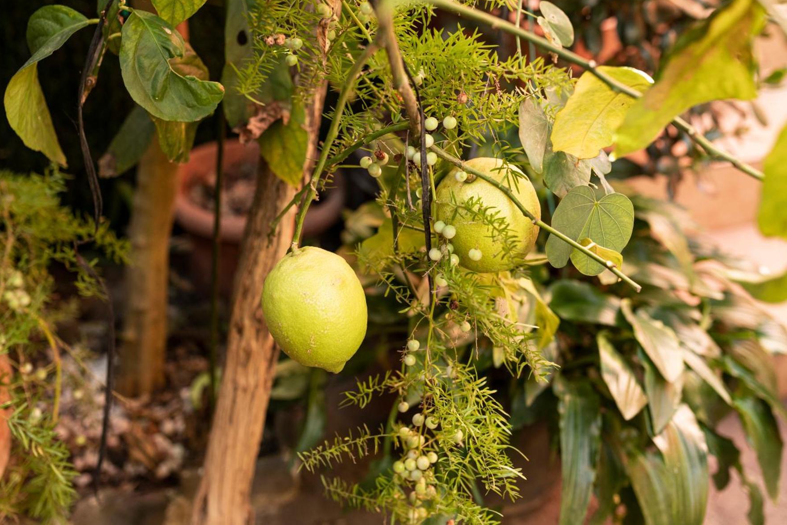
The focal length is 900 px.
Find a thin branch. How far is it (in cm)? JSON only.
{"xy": [589, 69], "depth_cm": 48.0}
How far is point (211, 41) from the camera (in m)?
1.713
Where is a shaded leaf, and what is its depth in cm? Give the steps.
Pixel: (698, 73)
Edge pixels: (614, 153), (764, 10)
Apparent size = sqrt((764 - 614)^2 + (153 - 10)^2) = 207 px
Physical size ≈ 9.8 cm
Distance from the camera = focal length * physical size / apparent size = 900 * 9.8 / 207 = 42.6 cm
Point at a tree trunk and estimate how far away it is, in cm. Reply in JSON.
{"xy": [148, 257], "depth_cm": 124.7}
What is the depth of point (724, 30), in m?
0.426
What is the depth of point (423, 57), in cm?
60.3
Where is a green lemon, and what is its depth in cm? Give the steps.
Pixel: (315, 308)
Edge pixels: (296, 251), (338, 372)
Apparent size = sqrt((338 - 296)^2 + (372 - 251)^2) = 128 px
Physical size ≈ 7.8 cm
Distance from the camera = focal length * physical size / apparent size = 900 * 7.8 / 128 = 54.8 cm
